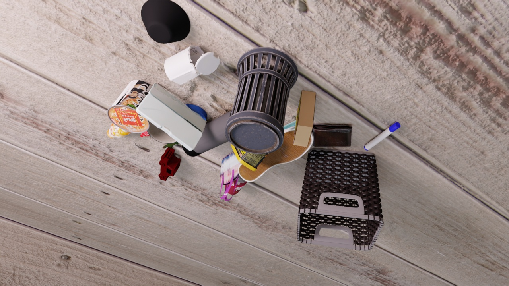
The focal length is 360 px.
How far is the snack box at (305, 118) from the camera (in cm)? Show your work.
Edges: (308, 90), (301, 146)
Actual size across the view ≈ 15.5 cm
Apparent size = √((308 - 301)² + (146 - 90)²) = 56 px
Distance = focal length · actual size / apparent size = 360 · 15.5 / 56 = 99.6 cm
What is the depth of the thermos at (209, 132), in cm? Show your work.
Edges: (185, 153), (230, 112)
Actual size across the view ≈ 19.4 cm
Apparent size = √((230 - 185)² + (153 - 112)²) = 61 px
Distance = focal length · actual size / apparent size = 360 · 19.4 / 61 = 114.5 cm
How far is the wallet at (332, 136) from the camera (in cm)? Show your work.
Edges: (313, 135), (351, 135)
Actual size across the view ≈ 11.9 cm
Apparent size = 351 - 313 = 38 px
Distance = focal length · actual size / apparent size = 360 · 11.9 / 38 = 112.7 cm
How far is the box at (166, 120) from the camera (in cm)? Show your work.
Edges: (145, 96), (200, 138)
Actual size across the view ≈ 20.3 cm
Apparent size = √((200 - 145)² + (138 - 96)²) = 69 px
Distance = focal length · actual size / apparent size = 360 · 20.3 / 69 = 105.9 cm
